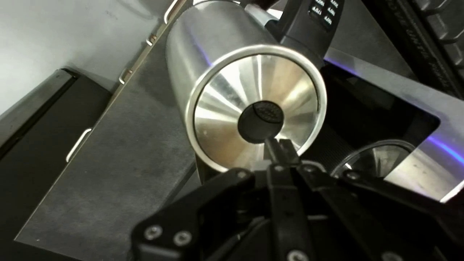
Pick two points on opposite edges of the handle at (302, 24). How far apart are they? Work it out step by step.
True span ~ 4.2 cm
Edge pixels: (281, 16), (333, 35)
Apparent span = sqrt((333 - 281)**2 + (35 - 16)**2) = 55 px
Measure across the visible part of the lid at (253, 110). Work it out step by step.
True span ~ 10.2 cm
Edge pixels: (193, 126), (317, 94)
Apparent span = sqrt((317 - 193)**2 + (126 - 94)**2) = 128 px
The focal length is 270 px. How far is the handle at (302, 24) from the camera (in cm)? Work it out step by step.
Distance from the camera = focal length * true span / apparent span = 270 * 4.2 / 55 = 20.6 cm
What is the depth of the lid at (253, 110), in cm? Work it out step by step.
Distance from the camera = focal length * true span / apparent span = 270 * 10.2 / 128 = 21.5 cm
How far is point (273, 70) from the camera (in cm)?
19.6
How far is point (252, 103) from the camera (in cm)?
20.0
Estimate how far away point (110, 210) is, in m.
0.506
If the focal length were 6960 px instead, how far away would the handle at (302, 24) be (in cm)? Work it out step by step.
Distance from the camera = focal length * true span / apparent span = 6960 * 4.2 / 55 = 531.5 cm
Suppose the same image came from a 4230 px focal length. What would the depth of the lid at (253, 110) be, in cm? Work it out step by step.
Distance from the camera = focal length * true span / apparent span = 4230 * 10.2 / 128 = 337.1 cm
